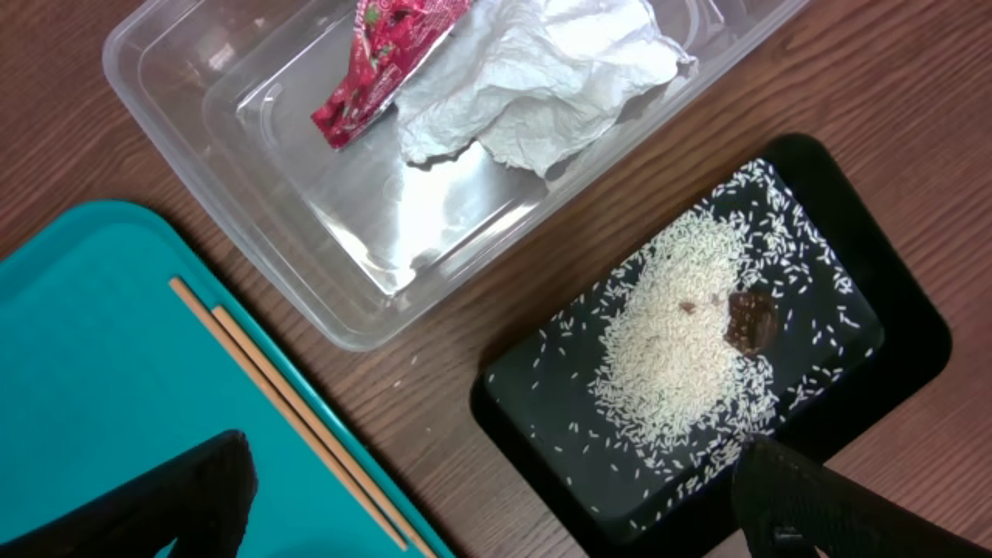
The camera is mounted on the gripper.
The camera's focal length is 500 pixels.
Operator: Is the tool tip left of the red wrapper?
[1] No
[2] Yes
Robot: 1
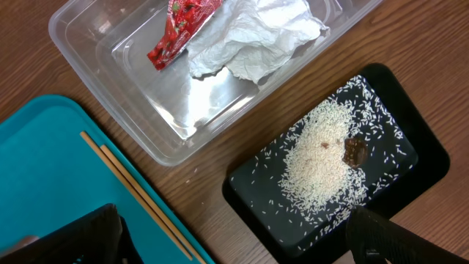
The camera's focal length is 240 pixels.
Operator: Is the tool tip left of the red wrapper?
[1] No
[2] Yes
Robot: 1
